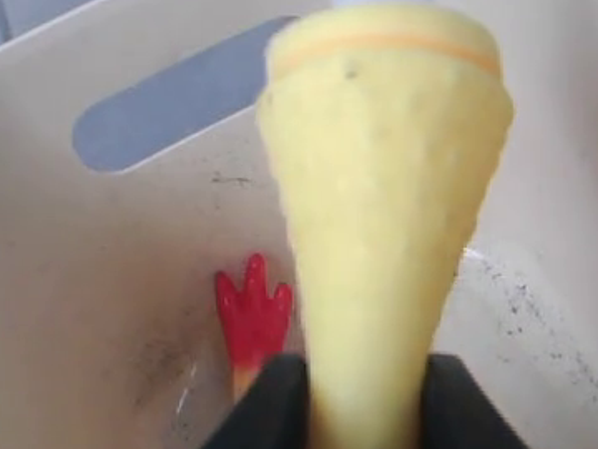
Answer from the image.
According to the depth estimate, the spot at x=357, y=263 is 4.1 inches from the camera.
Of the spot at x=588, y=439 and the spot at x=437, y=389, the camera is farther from the spot at x=588, y=439.
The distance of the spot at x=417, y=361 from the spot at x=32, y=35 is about 5.8 inches.
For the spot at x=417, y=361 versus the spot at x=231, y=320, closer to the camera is the spot at x=417, y=361.
